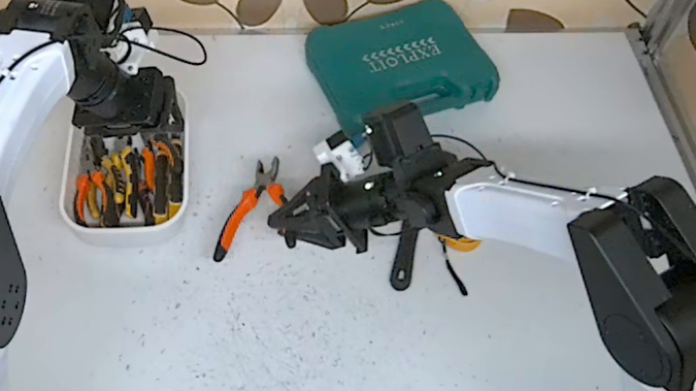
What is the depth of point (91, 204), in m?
1.017
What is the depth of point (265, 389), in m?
0.875
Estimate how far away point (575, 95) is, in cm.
115.0
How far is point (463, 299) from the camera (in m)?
0.948
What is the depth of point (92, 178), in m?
1.016
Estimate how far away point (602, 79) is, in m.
1.178
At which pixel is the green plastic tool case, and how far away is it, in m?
(418, 57), 1.133 m
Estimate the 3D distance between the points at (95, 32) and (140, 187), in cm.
35.7
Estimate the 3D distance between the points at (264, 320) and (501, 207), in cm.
37.6
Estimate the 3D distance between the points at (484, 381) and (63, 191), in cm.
55.7
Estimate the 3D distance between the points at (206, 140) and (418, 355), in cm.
40.4
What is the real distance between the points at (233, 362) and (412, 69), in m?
0.496
